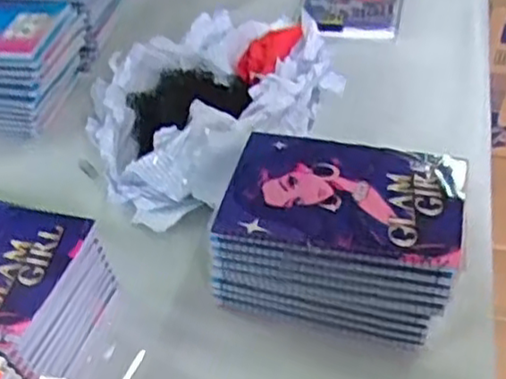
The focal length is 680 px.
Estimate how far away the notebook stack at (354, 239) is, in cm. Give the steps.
Opposite edges: (218, 207), (460, 259)
Real size ≈ 22.5 cm
Size in pixels = √((460 - 218)² + (259 - 207)²) = 248 px
Distance from the camera = focal length × real size / size in pixels = 680 × 22.5 / 248 = 61.7 cm
